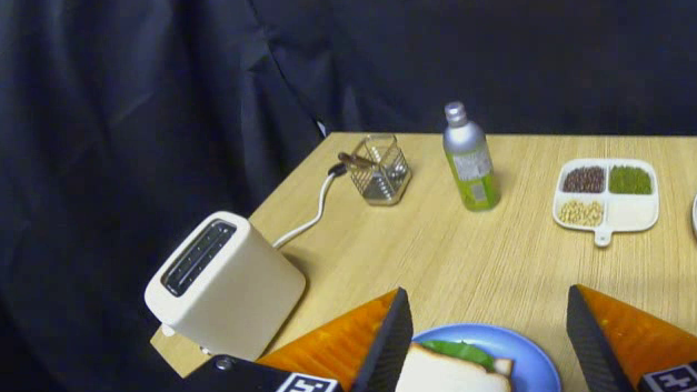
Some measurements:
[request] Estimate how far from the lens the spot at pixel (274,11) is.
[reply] about 0.991 metres
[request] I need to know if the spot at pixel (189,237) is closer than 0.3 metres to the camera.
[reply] no
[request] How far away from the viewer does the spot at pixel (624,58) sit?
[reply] about 0.440 metres
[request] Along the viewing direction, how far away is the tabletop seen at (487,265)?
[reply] about 0.469 metres
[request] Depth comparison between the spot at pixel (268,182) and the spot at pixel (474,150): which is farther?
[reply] the spot at pixel (268,182)
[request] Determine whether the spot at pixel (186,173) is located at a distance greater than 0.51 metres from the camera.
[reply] yes
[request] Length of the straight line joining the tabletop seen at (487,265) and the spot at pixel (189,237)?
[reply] about 0.437 metres
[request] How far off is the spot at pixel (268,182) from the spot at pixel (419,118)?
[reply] about 0.575 metres
